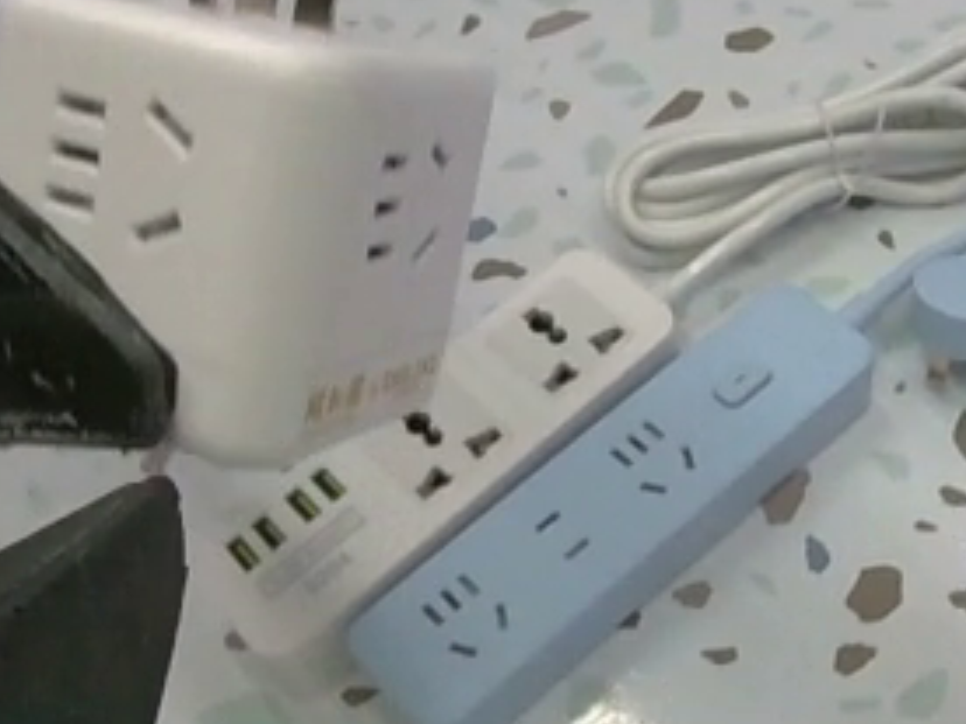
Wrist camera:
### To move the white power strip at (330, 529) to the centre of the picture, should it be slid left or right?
right

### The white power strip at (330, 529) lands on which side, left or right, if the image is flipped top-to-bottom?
left

